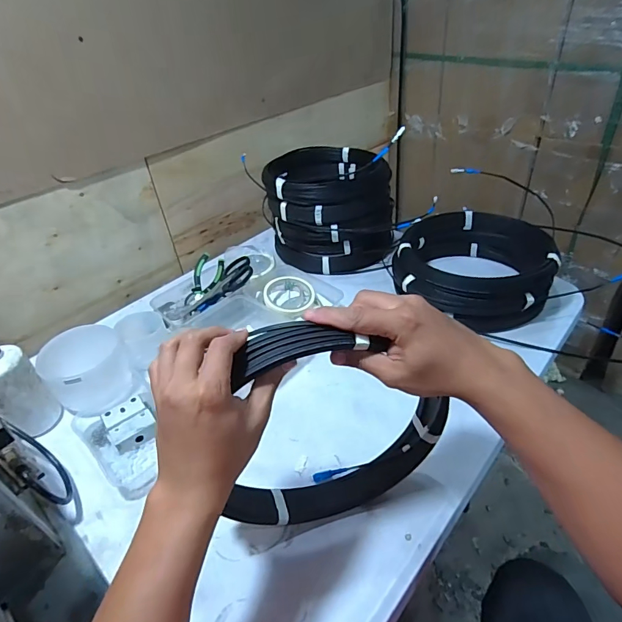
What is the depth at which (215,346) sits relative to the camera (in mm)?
327

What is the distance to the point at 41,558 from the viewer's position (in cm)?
44.9

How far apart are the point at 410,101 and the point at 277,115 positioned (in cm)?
56.0

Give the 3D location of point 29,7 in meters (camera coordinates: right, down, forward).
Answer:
(-0.467, -0.504, 0.675)

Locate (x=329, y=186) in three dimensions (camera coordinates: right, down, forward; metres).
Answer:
(0.039, -0.260, 0.848)

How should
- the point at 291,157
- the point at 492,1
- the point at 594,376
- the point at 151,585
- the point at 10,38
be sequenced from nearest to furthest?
the point at 151,585 < the point at 10,38 < the point at 291,157 < the point at 492,1 < the point at 594,376

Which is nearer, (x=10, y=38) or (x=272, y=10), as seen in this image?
(x=10, y=38)

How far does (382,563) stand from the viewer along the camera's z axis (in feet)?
1.478

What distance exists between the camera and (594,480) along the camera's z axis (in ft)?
0.953

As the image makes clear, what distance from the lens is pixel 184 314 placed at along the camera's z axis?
0.810m

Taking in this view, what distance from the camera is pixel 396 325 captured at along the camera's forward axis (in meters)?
0.336

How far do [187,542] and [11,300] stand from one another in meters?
0.763

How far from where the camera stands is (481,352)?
0.333m

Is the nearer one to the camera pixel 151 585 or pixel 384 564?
pixel 151 585

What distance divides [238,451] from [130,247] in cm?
80.8

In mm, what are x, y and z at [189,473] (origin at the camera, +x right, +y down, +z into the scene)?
(-91, 123, 307)

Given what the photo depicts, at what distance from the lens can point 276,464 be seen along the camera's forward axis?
0.555 m

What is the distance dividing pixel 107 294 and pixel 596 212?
1367mm

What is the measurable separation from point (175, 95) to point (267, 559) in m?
0.927

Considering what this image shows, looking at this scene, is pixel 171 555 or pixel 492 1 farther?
pixel 492 1

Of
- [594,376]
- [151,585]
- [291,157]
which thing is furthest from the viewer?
[594,376]

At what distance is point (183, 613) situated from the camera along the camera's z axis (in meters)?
0.285

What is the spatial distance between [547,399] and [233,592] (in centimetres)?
38.1
